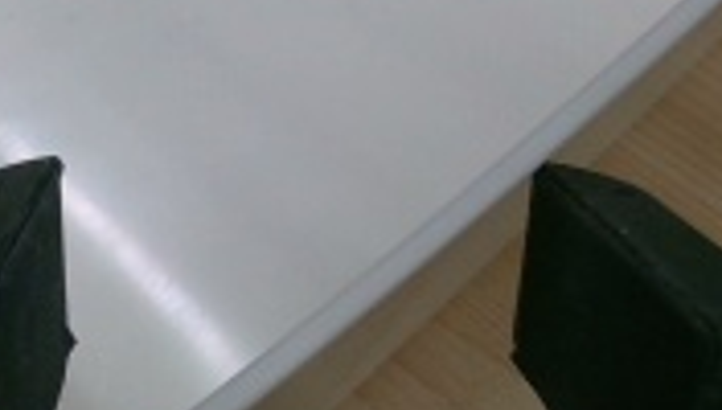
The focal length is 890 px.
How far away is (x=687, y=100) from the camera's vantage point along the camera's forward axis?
216 mm

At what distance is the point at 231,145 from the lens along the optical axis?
0.643 ft

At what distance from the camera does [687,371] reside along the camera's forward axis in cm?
7.8

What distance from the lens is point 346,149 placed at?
0.650 ft

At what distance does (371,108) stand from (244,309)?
5.6 cm

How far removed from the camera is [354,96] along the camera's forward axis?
0.674ft

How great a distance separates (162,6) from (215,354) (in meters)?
0.091

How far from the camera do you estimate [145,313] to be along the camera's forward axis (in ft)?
0.576

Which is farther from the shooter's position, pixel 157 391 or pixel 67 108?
pixel 67 108

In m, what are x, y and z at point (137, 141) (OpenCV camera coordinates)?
(-0.050, -0.014, 0.195)

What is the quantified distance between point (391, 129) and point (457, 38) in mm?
31

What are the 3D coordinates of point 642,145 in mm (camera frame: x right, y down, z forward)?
(61, -13, 208)

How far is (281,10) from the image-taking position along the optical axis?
216 millimetres

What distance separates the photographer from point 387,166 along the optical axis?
19.7 centimetres

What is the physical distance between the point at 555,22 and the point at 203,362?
0.382ft

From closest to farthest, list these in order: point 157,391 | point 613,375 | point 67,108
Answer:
1. point 613,375
2. point 157,391
3. point 67,108

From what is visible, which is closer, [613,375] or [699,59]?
[613,375]

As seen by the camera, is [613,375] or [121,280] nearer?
[613,375]

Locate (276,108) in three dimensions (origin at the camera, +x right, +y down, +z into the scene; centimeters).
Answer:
(-2.0, -2.2, 20.2)

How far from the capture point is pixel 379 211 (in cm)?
19.1

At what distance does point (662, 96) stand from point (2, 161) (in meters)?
0.150

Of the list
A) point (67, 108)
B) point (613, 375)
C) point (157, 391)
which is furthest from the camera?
point (67, 108)

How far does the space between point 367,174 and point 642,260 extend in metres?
0.115
